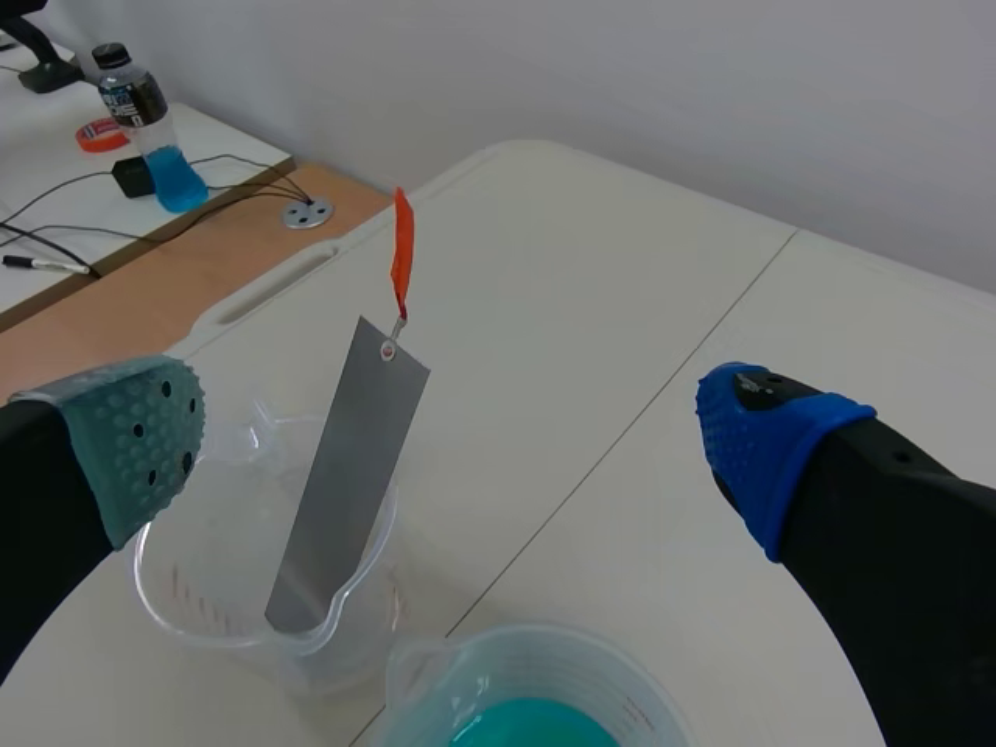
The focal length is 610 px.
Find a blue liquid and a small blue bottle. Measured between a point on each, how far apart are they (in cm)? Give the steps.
Blue liquid: pixel (181, 190), depth ~ 89.3 cm
Small blue bottle: pixel (133, 97), depth ~ 77.3 cm
Difference in the image plane ~ 8.6 cm
Depth difference = 89.3 - 77.3 = 12.0 cm
Distance = sqrt(difference in the image plane**2 + depth difference**2) = sqrt(8.6**2 + 12.0**2) = 14.8 cm
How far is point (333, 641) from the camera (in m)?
0.258
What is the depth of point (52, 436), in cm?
7.8
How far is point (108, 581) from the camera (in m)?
0.300
